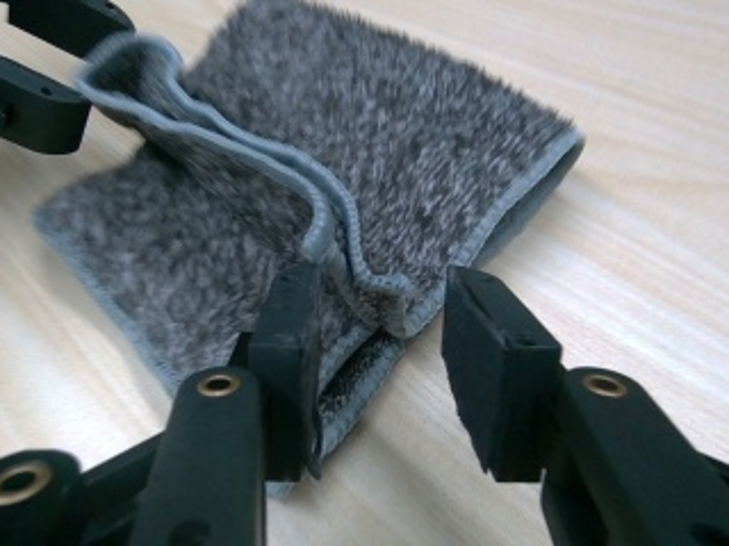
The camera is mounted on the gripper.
Weighing the towel at pixel <395, 126> against the surface at <686, 415> for camera distance, the nearer is the surface at <686, 415>.
Weighing the surface at <64, 412> against the surface at <213, 410> for camera distance, the nearer is the surface at <213, 410>.
Weighing the surface at <226, 94> against the surface at <577, 139> for camera distance, the nearer is the surface at <577, 139>.
